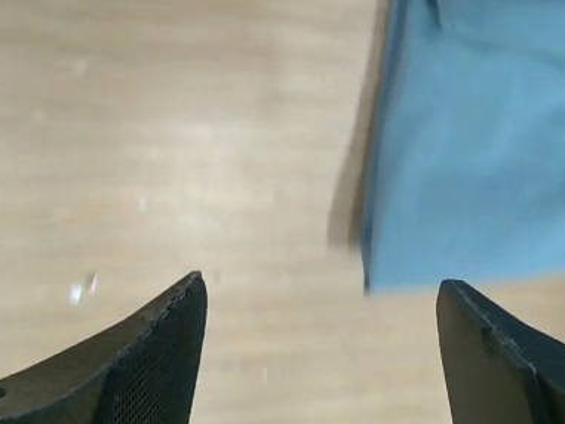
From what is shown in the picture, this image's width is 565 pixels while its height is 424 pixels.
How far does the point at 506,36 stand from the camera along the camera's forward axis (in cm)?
27.9

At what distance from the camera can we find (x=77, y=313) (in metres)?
0.312

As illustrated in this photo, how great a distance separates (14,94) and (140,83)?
5.3cm

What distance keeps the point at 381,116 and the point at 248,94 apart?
0.219ft

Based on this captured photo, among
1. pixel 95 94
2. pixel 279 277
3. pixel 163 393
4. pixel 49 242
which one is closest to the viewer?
pixel 163 393

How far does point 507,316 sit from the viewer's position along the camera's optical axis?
0.111 m

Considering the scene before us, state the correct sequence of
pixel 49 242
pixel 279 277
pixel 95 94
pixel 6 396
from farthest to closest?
pixel 279 277 → pixel 49 242 → pixel 95 94 → pixel 6 396

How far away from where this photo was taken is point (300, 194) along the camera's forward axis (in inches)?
12.20

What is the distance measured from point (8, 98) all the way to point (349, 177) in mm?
164

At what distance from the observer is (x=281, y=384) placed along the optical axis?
1.178ft

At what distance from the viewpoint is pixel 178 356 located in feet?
0.405

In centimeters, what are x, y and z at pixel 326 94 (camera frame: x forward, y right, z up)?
(29.0, 2.3, 5.9)

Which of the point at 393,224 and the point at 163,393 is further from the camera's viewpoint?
the point at 393,224

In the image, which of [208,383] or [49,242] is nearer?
[49,242]

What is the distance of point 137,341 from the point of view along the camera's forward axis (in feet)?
0.336

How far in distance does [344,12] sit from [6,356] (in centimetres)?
24.5

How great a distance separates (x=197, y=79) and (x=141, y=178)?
56 mm

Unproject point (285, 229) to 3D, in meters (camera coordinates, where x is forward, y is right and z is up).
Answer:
(0.316, 0.002, -0.009)

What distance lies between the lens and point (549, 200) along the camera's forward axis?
0.313 meters

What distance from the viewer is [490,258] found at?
31.5 cm

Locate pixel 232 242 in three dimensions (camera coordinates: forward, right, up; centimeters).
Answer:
(31.3, -2.6, -1.6)

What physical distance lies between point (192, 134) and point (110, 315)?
0.354 feet

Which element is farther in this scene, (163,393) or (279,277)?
(279,277)
